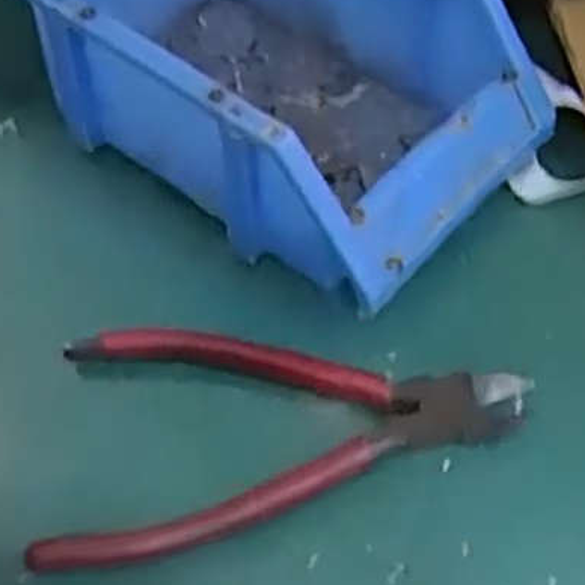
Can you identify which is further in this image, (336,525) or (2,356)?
(2,356)

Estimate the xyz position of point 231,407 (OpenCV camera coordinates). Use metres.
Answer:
(-0.019, 0.037, 0.372)

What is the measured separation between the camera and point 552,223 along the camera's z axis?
1.332ft

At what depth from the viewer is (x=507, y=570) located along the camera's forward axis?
33.3cm

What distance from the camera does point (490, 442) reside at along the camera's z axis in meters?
0.36

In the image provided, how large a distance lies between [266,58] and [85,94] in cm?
8.4

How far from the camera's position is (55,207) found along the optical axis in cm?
42.2

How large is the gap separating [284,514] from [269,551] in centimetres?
1.1

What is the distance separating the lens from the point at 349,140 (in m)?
0.43

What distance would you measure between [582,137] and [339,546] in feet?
0.61

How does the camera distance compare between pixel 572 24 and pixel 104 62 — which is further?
pixel 572 24

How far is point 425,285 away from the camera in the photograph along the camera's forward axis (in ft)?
1.29

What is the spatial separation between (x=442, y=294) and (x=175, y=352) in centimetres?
9.6

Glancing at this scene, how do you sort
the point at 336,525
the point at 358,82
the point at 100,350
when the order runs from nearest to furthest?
the point at 336,525, the point at 100,350, the point at 358,82

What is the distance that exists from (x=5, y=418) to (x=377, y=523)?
125 mm

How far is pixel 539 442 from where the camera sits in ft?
1.17

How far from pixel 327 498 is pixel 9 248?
0.15 m

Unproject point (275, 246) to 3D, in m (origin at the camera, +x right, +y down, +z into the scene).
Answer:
(-0.006, -0.017, 0.397)

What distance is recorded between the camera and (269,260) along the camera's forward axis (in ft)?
1.32

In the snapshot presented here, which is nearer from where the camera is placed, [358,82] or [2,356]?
[2,356]

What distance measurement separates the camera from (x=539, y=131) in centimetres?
40.5

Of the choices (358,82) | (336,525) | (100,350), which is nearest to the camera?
(336,525)

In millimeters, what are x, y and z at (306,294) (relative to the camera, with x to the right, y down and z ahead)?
(5, 0, 396)
